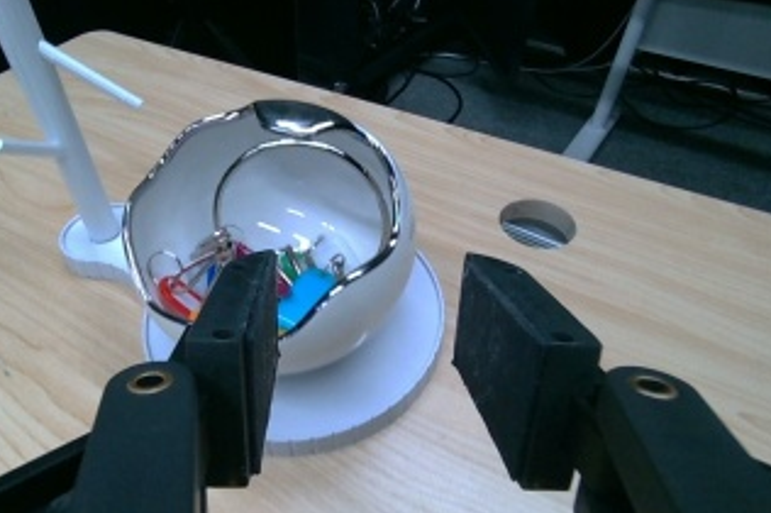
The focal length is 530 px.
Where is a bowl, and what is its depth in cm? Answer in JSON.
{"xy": [274, 179], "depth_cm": 29.2}
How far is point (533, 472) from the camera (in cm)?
7.9
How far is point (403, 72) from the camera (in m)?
1.812
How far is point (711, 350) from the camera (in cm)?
28.1
